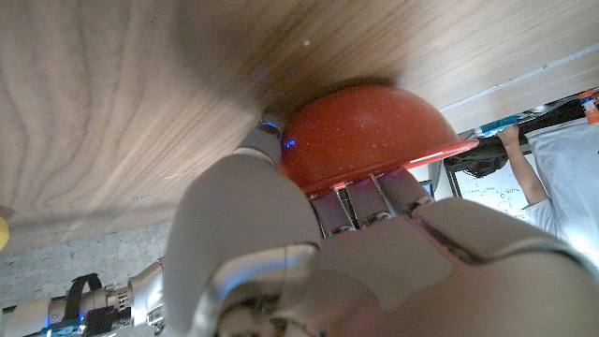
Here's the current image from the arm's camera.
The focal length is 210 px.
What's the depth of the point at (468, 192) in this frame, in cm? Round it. 162 cm
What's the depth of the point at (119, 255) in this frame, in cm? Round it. 63 cm
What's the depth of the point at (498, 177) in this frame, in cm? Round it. 148 cm
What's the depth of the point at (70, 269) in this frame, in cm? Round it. 55 cm
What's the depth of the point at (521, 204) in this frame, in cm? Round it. 145 cm
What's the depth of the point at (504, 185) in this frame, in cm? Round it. 148 cm
